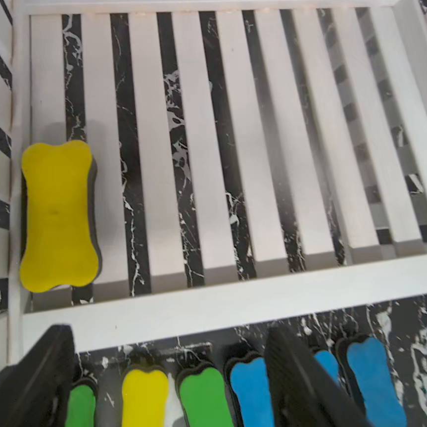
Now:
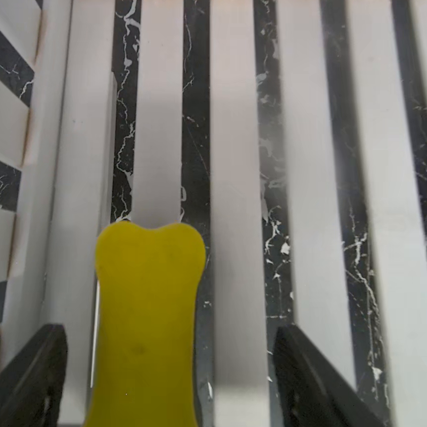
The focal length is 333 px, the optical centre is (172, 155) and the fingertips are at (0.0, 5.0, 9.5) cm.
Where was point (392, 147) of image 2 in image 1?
[247, 104]
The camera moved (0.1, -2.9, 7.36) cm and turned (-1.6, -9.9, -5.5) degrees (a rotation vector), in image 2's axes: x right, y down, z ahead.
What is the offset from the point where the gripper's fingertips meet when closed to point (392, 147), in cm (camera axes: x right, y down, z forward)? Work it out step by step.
In image 1: (247, 104)
Lens distortion: small
Corrected for the turn = (247, 104) rotated by (1.6, 9.9, 5.5) degrees = (316, 102)
Shift in x = 316 - 392 = -76 px
Pixels from centre = 316 - 172 = 144 px
Depth = (focal length * move right - pixels from centre * move ahead) / shift = (333 * 0.1 - 144 * 7.36) / (-76) = (33.3 - 1059.84) / (-76) = -1026.54 / (-76) = 13.5 cm
Right of the camera = (x - centre x) * depth / focal length = (392 - 172) * 13.5 / 333 = 8.9 cm
Down from the camera = (y - centre y) * depth / focal length = (147 - 155) * 13.5 / 333 = -0.3 cm
Offset = (right, down, depth) - fingertips = (8.9, -0.3, 13.5) - (0.0, 5.0, 9.5) = (8.9, -5.3, 4.0) cm
Between the fingers? no
